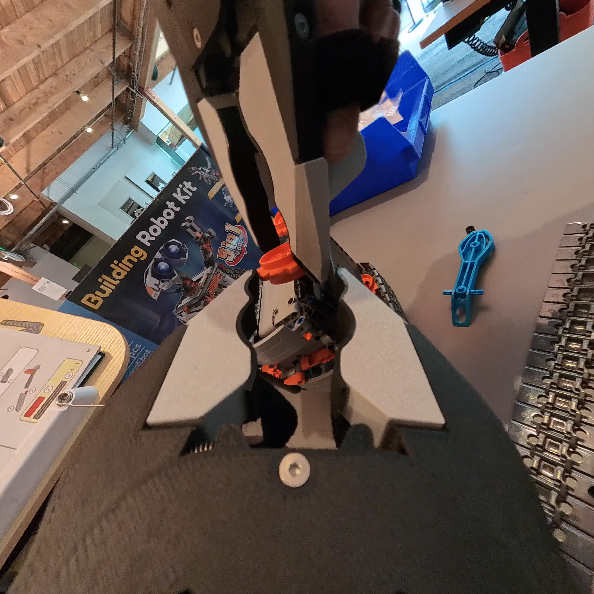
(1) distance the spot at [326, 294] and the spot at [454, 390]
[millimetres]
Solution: Around 97 mm.
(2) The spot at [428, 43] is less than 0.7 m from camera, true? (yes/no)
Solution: no
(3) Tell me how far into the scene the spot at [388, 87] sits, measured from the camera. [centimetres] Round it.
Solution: 43 cm, roughly.
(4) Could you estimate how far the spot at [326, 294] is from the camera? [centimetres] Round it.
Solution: Estimated at 16 cm.
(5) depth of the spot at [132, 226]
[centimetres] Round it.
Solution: It's 31 cm away.
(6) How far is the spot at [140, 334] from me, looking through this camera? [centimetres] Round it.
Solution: The camera is 32 cm from the spot at [140, 334].
